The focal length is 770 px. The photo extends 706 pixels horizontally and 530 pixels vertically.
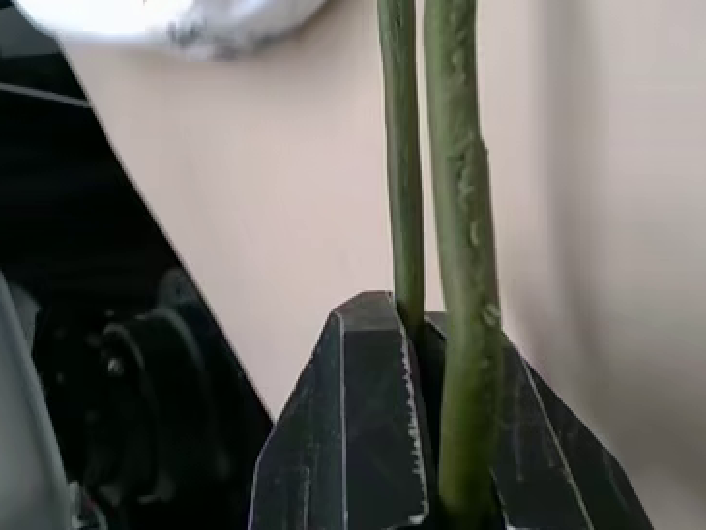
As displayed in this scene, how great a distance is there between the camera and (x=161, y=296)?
0.338 meters

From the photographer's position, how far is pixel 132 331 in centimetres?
31.7

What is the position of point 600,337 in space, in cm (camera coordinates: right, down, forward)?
(3.5, 1.0, 10.6)

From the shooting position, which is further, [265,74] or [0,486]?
[0,486]

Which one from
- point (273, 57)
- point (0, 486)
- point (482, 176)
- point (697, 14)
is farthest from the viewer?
point (0, 486)

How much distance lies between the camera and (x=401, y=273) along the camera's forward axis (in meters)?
0.095

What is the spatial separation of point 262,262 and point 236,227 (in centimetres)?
1.3

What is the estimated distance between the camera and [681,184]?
9.5 cm

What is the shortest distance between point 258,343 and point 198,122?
0.187ft

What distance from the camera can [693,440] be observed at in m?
0.097

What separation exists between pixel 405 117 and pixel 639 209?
1.32 inches

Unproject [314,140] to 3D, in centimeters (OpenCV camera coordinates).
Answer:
(-0.8, -2.4, 15.0)

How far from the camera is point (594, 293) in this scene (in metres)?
0.106

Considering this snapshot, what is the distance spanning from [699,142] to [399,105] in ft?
0.120

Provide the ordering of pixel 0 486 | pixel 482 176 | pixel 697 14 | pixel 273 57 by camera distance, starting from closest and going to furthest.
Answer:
pixel 482 176
pixel 697 14
pixel 273 57
pixel 0 486

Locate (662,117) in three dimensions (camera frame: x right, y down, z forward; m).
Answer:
(0.039, -0.019, 0.096)

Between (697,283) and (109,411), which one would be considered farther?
(109,411)

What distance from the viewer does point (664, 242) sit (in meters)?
0.097

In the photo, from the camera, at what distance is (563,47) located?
10.6 centimetres

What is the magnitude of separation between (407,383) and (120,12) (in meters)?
0.162

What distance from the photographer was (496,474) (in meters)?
0.063

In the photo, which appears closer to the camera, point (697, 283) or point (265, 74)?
point (697, 283)
